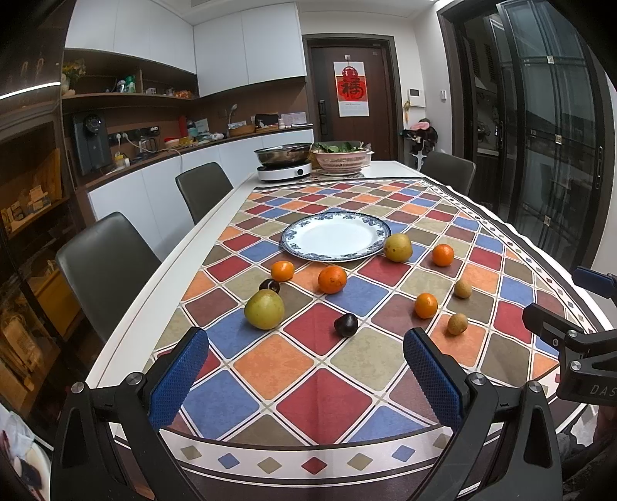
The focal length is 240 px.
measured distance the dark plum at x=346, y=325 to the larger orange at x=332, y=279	7.6 cm
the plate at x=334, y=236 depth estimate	47.7 cm
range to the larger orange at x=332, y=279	31.4 cm
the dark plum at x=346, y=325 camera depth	25.5 cm
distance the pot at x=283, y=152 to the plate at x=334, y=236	60.3 cm
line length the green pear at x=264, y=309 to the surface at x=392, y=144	264.7 cm
